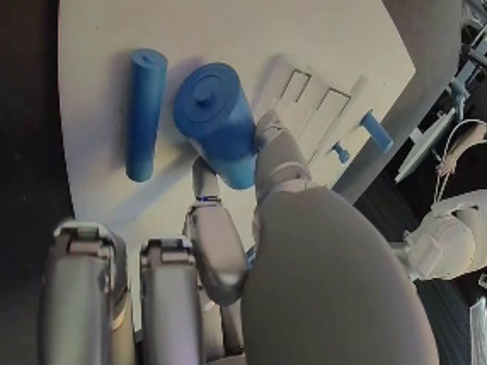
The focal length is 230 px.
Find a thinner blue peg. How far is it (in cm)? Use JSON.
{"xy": [143, 113], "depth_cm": 8.8}
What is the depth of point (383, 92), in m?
0.25
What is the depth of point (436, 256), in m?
0.29
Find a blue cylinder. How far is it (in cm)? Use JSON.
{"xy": [217, 121], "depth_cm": 9.8}
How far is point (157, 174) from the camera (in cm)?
13.4
